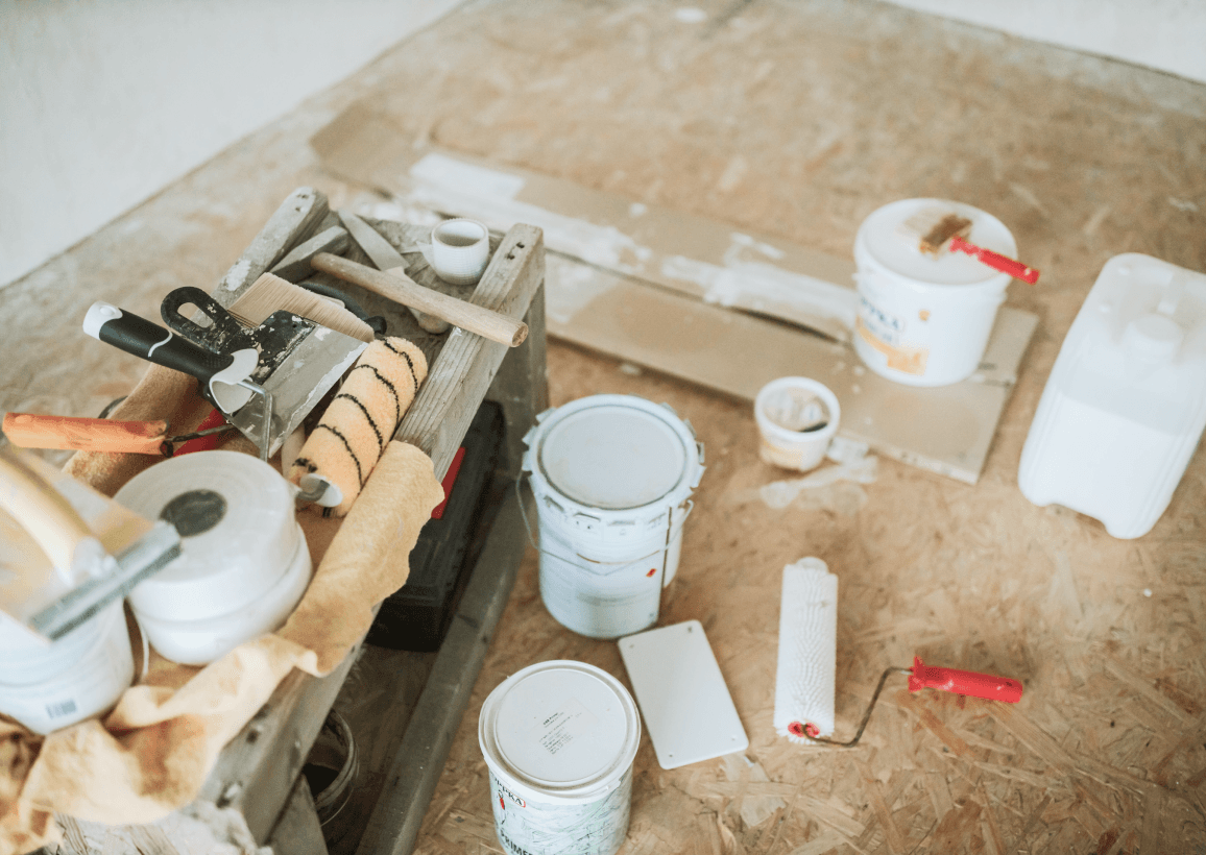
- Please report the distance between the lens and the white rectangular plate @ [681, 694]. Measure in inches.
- 50.9 inches
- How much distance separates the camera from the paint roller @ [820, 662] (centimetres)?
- 127.8 centimetres
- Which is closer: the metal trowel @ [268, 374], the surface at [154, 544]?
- the surface at [154, 544]
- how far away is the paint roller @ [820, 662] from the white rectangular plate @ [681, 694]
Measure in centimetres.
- 15.6 centimetres
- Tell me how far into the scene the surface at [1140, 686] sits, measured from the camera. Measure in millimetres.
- 1311 millimetres
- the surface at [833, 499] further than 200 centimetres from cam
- nope
